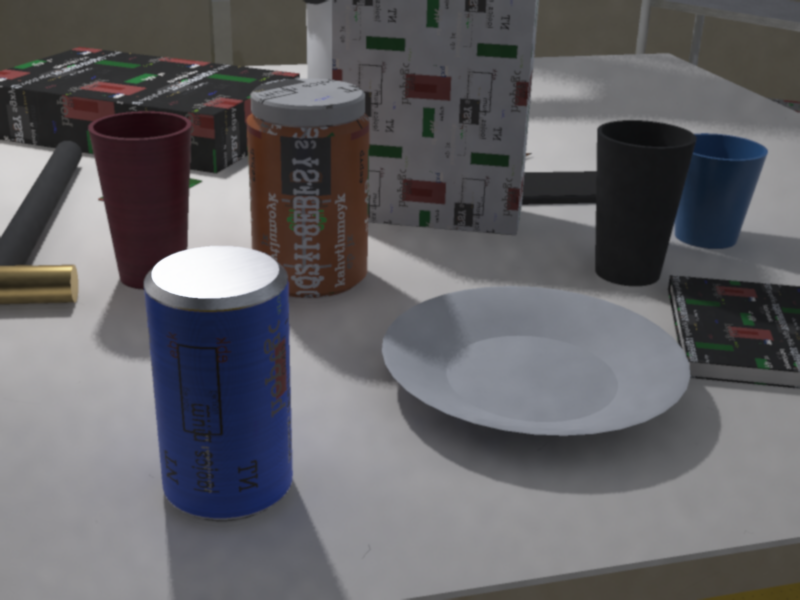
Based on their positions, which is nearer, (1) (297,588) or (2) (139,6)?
(1) (297,588)

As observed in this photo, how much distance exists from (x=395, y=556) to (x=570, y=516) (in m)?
0.094

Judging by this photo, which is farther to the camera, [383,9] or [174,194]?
[383,9]

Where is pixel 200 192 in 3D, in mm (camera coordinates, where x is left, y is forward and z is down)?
(180, 917, -97)

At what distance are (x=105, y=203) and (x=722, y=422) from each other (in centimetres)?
43.5

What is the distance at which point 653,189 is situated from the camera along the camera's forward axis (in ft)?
2.353

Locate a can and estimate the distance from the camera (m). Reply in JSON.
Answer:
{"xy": [221, 380], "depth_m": 0.459}

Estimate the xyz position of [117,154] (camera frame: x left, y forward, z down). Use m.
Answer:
(0.189, 0.679, -0.097)

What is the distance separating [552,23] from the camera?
3678 millimetres

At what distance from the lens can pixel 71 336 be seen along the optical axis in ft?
2.183

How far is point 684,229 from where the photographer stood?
32.79 inches

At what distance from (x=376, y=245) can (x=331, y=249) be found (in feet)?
0.371

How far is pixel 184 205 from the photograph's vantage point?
72.0 cm

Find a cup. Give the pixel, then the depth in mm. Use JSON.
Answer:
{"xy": [718, 190], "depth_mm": 799}

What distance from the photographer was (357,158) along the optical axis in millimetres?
694

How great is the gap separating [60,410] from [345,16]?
1.254ft

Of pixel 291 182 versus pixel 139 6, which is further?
pixel 139 6

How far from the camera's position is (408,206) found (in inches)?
33.39

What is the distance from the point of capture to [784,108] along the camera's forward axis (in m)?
1.237
